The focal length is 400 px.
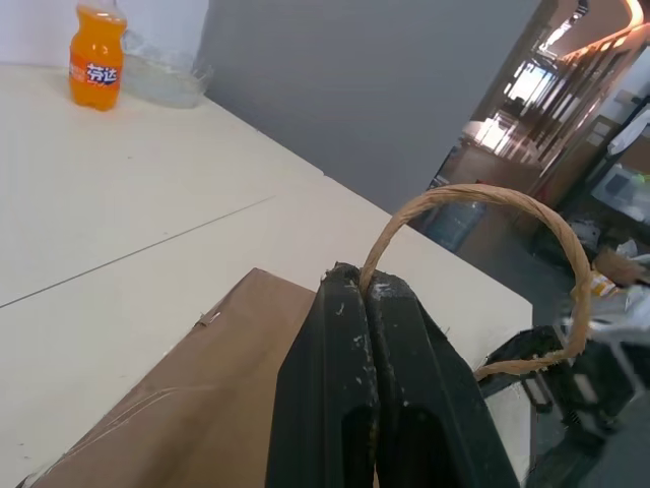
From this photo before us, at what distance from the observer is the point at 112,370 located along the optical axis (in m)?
0.254

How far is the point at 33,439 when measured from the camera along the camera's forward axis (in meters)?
0.208

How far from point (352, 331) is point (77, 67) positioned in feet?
1.961

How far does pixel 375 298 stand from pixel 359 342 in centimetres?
1.3

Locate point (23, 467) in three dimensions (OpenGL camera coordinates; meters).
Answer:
(-0.150, -0.110, -0.198)

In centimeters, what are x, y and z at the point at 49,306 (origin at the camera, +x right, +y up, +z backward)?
(-19.1, -4.2, -27.5)

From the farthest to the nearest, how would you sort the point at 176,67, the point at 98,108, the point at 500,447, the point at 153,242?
the point at 176,67, the point at 98,108, the point at 153,242, the point at 500,447

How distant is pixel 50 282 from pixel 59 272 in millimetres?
12

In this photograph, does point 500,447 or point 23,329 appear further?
point 23,329

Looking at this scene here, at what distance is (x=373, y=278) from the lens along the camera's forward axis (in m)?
0.084

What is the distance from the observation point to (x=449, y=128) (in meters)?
0.794

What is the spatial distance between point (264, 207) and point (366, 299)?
440mm

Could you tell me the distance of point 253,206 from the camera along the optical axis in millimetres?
499

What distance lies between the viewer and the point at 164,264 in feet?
1.153

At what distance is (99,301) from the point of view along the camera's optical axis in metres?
0.294

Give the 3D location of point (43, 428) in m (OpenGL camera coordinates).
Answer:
(-0.152, -0.098, -0.214)

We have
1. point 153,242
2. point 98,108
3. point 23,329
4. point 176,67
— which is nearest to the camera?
point 23,329

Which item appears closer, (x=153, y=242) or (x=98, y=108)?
(x=153, y=242)

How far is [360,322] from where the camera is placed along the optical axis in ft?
0.229

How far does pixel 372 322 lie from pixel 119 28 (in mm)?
578

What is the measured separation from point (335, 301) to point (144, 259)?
12.40 inches

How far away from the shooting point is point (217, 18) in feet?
2.586
